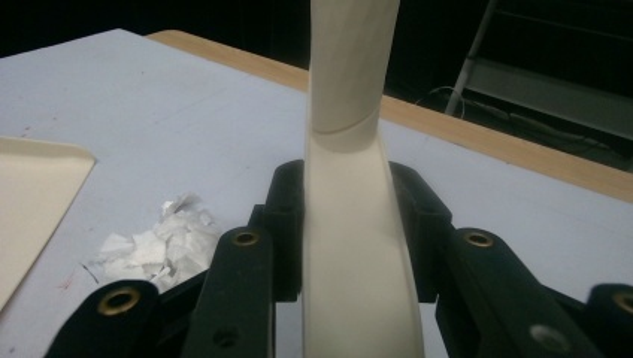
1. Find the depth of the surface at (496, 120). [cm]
approximately 173.0 cm
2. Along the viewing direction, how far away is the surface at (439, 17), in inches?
approximately 56.9 in
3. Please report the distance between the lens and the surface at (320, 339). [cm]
approximately 6.8 cm
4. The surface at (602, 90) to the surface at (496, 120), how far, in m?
approximately 0.504 m
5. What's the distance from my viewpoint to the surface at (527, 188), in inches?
approximately 11.4 in
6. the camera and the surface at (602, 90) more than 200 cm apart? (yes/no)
no
